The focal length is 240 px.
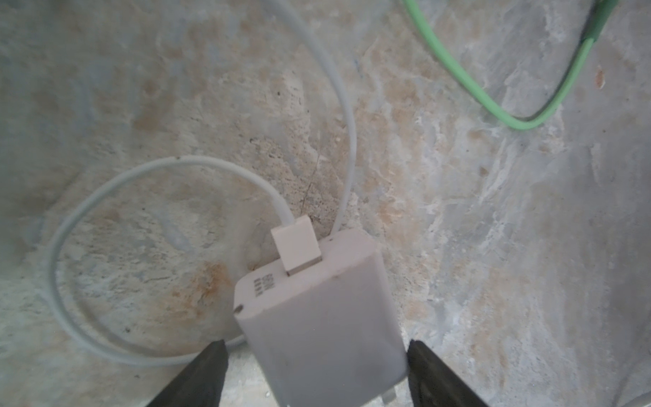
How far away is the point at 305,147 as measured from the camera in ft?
0.324

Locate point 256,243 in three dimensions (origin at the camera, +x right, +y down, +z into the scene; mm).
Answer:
(-28, 15, 96)

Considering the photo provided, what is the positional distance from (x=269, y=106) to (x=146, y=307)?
0.085 m

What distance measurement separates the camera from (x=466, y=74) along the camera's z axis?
0.370 feet

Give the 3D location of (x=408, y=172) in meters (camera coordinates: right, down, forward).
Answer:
(0.038, -0.013, 0.113)

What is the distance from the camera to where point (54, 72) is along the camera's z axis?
75mm

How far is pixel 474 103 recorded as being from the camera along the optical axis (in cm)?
12.0

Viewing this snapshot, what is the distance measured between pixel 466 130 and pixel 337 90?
6.7 centimetres

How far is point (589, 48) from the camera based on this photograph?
131mm

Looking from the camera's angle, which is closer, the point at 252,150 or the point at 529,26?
the point at 252,150

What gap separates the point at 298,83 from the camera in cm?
9.6

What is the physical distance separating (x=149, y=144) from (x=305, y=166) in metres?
0.056

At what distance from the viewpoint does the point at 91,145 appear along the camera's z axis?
79 millimetres

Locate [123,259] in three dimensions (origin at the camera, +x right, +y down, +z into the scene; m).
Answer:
(-0.074, 0.019, 0.084)

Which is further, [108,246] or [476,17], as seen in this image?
[476,17]

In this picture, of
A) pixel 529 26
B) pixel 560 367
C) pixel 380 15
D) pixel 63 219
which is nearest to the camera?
pixel 63 219

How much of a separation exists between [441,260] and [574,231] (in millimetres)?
92

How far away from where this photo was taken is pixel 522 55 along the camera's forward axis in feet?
0.409

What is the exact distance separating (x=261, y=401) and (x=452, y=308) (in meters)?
0.103

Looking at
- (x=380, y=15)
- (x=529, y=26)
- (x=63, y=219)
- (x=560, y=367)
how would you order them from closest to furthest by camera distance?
(x=63, y=219), (x=380, y=15), (x=529, y=26), (x=560, y=367)

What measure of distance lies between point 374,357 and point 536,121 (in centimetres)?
13.3

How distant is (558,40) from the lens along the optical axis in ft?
0.426
